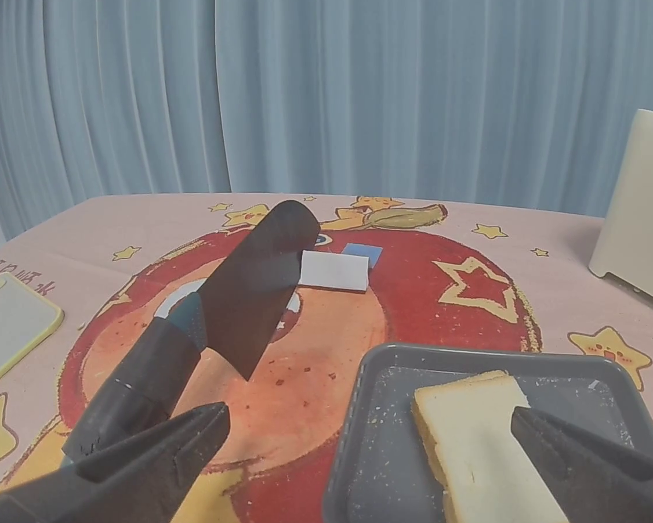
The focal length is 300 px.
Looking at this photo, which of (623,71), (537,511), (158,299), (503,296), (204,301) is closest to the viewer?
(537,511)

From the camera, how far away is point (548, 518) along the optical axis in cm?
6.4

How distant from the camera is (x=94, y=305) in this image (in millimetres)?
246

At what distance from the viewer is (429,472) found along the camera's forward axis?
10.4cm

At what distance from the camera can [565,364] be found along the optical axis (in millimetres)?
133

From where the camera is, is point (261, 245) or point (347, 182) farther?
point (347, 182)

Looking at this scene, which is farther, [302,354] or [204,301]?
[302,354]

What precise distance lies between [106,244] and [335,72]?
0.764 m

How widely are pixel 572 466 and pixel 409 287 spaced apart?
184 mm

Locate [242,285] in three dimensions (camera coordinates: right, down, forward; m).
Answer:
(-0.047, 0.014, 0.168)

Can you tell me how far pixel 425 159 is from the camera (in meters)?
0.840

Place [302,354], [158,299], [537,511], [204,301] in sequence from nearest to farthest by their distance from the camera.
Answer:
[537,511] → [204,301] → [302,354] → [158,299]

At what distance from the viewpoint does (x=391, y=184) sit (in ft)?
3.023

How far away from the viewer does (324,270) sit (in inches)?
9.36

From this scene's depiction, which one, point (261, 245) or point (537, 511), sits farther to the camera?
point (261, 245)

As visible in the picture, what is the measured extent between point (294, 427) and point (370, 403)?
40 mm

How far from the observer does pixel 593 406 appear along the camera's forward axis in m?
0.112

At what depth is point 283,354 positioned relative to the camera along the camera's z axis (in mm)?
184

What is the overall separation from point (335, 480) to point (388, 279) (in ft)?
0.554

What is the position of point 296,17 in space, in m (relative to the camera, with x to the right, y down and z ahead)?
(-0.113, -0.733, 0.768)

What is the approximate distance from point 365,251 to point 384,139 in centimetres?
68.2

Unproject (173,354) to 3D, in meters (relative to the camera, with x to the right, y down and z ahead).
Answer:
(-0.060, 0.036, 0.111)

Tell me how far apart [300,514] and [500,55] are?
3.171ft
